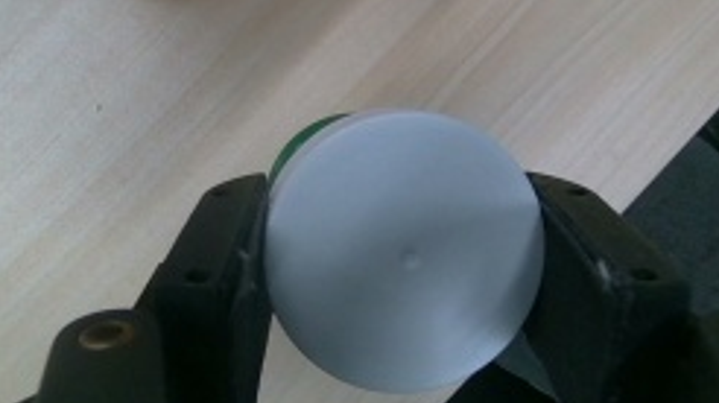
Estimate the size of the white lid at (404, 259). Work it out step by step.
Physical span ≈ 3.9 cm
Edges: (404, 112), (404, 389)
Span in pixels = 389 − 112 = 277 px
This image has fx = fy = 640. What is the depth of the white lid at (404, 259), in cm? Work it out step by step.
Depth = focal length × physical span / span in pixels = 640 × 3.9 / 277 = 9.0 cm
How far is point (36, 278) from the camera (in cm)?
20.2
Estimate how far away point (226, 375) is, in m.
0.075
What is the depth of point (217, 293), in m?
0.072
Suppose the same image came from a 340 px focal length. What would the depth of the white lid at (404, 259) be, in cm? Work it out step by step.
Depth = focal length × physical span / span in pixels = 340 × 3.9 / 277 = 4.8 cm
